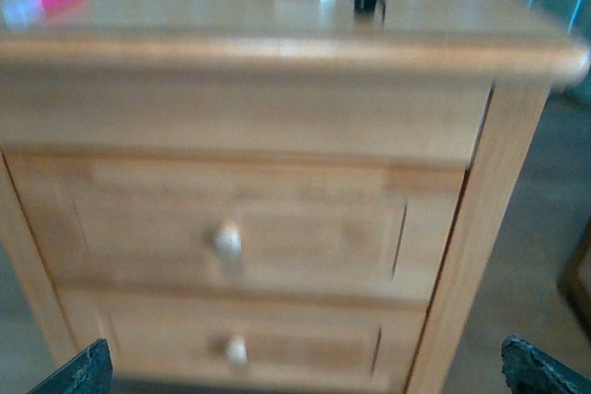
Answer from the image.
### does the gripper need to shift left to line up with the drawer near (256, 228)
Yes

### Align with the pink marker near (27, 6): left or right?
The answer is left.

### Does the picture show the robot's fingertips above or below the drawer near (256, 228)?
The robot's fingertips appear below the drawer near (256, 228) in the picture.

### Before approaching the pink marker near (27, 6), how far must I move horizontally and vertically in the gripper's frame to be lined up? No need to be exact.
The in-plane displacement from the gripper axis to the pink marker near (27, 6) amounts to 20 cm to the left and 4 cm up.

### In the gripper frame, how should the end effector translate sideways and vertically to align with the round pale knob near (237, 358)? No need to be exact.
You'd move 3 cm to the left and 30 cm down.

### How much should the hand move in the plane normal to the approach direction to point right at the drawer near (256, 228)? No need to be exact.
The in-plane displacement from the gripper axis to the drawer near (256, 228) amounts to 1 cm to the left and 13 cm down.

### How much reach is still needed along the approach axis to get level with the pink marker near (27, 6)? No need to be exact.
The pink marker near (27, 6) is 35 cm ahead.

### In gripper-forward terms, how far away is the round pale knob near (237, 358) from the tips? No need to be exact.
Approx. 31 cm.

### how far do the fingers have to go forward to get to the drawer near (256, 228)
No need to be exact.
Around 29 cm forward.

